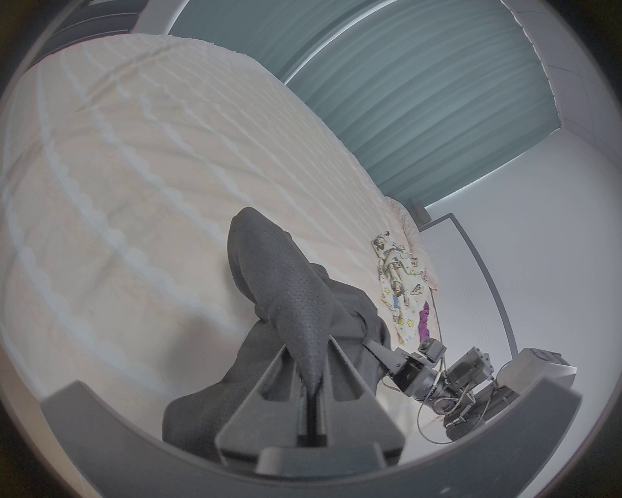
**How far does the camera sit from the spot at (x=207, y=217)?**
6.7 in.

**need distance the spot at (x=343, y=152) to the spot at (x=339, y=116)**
24.2 in.

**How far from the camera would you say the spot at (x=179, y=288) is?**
4.8 in.

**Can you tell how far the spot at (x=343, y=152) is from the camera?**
34.9 in.

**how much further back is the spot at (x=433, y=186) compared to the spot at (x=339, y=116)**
9.6 in.

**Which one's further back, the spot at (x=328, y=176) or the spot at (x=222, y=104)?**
The spot at (x=328, y=176).

